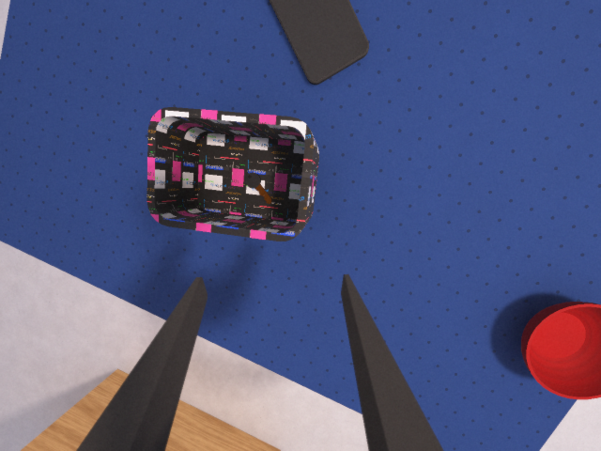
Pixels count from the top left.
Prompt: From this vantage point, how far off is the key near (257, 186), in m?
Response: 0.311 m

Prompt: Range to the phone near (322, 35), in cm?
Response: 27.6 cm

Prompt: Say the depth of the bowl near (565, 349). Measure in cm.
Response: 29.5 cm

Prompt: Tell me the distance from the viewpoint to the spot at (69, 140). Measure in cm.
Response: 34.0 cm

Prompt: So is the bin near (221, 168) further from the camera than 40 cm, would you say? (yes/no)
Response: No

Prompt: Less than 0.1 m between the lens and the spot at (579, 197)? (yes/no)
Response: No

